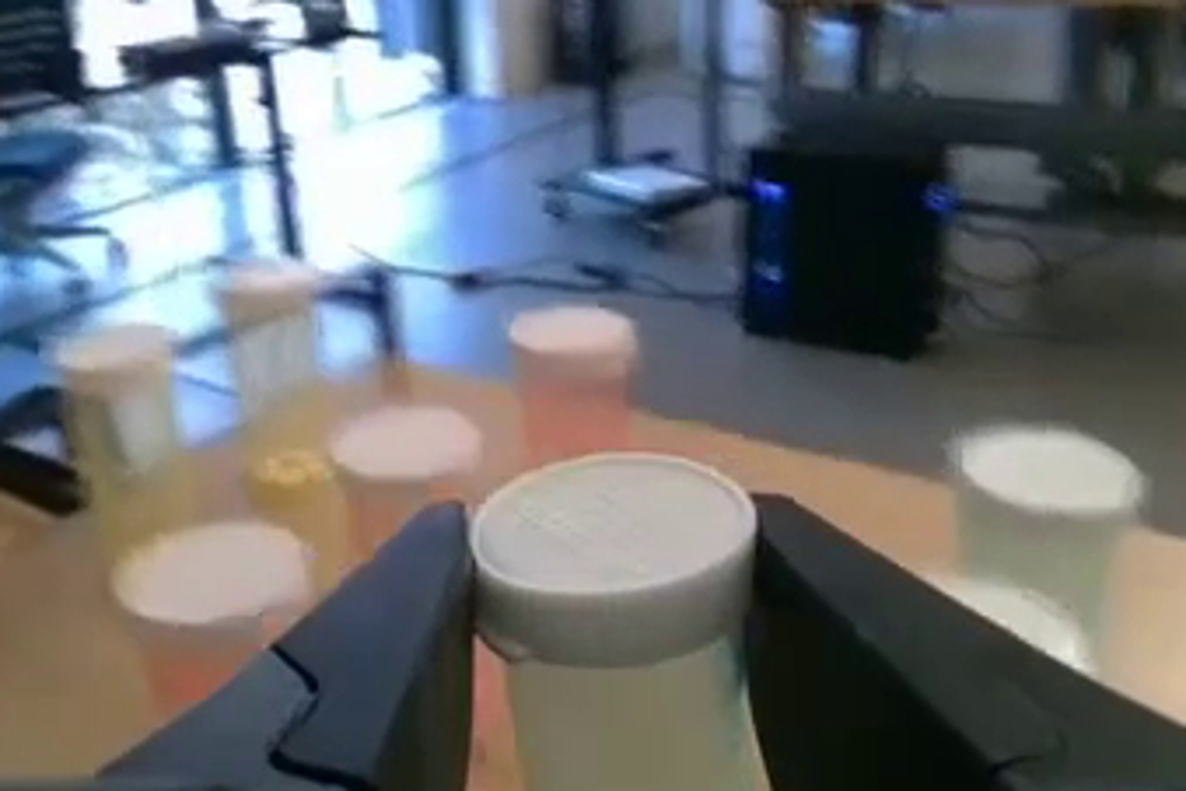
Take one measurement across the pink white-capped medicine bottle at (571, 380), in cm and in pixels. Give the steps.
Physical size ≈ 2.4 cm
Endpoints: (520, 389), (631, 371)
Apparent size = √((631 - 520)² + (389 - 371)²) = 112 px
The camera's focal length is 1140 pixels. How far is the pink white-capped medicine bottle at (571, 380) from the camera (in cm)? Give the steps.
Distance = focal length × physical size / apparent size = 1140 × 2.4 / 112 = 24.4 cm
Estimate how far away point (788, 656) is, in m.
0.09
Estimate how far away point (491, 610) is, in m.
0.10
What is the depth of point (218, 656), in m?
0.16
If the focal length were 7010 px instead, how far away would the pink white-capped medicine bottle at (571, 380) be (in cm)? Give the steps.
Distance = focal length × physical size / apparent size = 7010 × 2.4 / 112 = 150.2 cm
